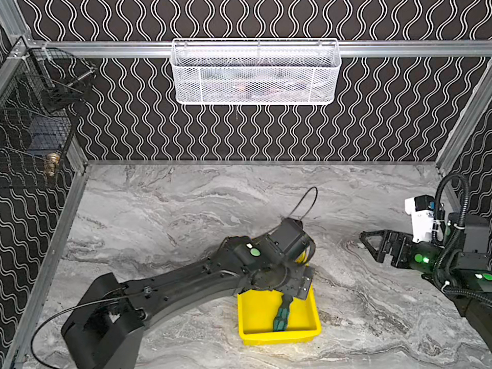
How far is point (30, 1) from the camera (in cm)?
88.0
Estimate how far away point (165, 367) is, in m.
0.845
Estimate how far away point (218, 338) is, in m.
0.883
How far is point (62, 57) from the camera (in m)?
0.945
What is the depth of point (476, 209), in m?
1.098
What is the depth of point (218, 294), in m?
0.562
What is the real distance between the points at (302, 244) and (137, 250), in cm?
54.4
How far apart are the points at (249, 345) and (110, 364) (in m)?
0.472
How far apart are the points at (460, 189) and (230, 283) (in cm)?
96.6
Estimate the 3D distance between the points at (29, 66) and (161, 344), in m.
0.734
